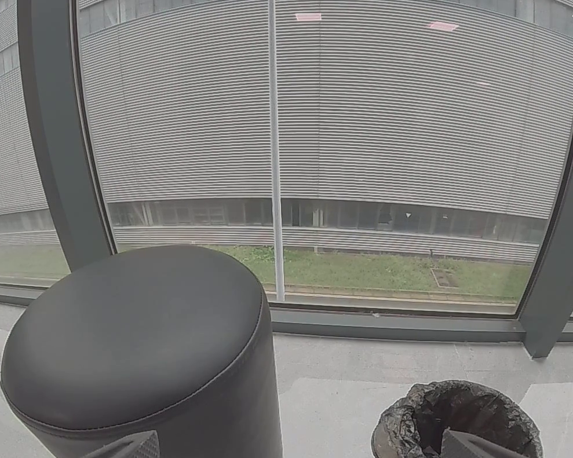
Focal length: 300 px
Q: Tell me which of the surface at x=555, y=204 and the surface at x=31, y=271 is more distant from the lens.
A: the surface at x=31, y=271
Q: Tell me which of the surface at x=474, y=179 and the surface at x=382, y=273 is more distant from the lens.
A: the surface at x=382, y=273
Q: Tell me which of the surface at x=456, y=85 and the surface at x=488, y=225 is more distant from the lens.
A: the surface at x=488, y=225
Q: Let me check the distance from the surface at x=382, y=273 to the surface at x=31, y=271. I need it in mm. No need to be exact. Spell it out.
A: one thousand four hundred twenty-five millimetres
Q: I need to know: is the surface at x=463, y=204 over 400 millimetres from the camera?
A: yes
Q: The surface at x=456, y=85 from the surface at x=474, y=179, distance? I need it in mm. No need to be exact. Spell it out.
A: two hundred forty-nine millimetres
